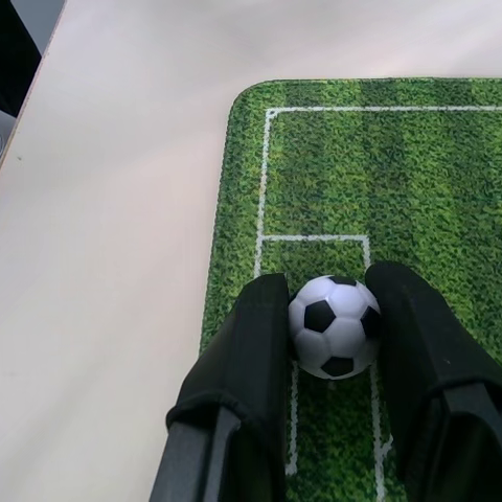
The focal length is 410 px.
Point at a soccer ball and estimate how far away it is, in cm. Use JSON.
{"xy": [337, 327], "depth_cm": 7.8}
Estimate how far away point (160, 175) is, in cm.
12.8
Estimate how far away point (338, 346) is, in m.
0.078
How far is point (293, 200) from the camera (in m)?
0.120
